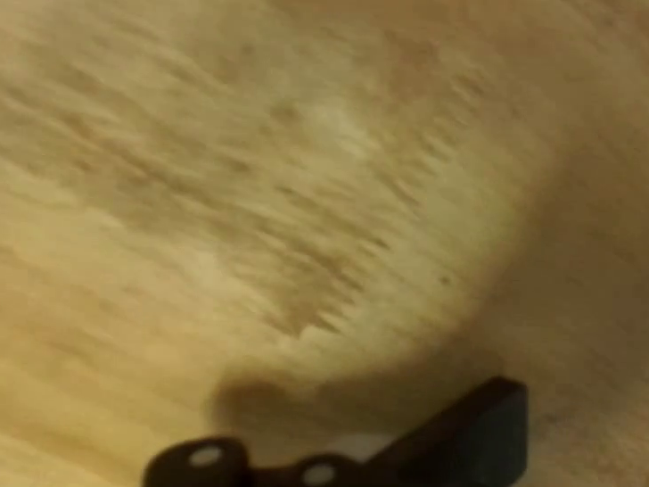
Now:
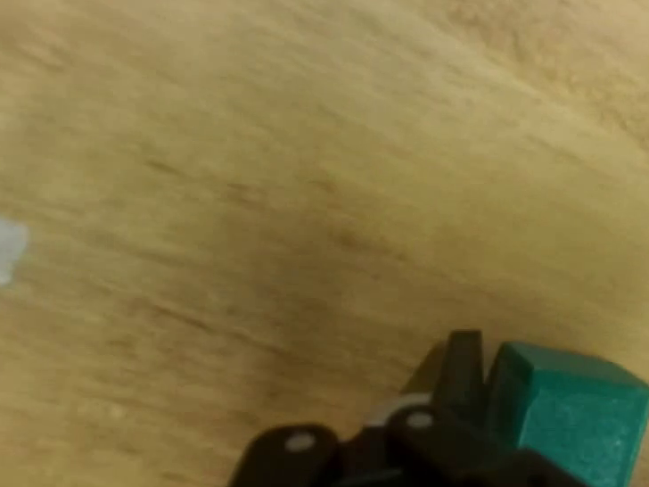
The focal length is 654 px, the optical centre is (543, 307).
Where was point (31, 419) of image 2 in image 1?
out of view
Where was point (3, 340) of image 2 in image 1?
out of view
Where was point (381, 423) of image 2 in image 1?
on the gripper
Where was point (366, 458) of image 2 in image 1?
on the gripper
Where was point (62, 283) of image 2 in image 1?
out of view
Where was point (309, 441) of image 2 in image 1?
on the gripper
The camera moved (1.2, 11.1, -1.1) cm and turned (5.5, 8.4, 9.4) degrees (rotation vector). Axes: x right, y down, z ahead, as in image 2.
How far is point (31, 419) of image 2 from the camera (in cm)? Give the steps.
Match in image 1: out of view, so can't triangulate
Depth by eye ~ 13.3 cm
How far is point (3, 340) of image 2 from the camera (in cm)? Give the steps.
Match in image 1: out of view, so can't triangulate
Depth by eye ~ 12.9 cm
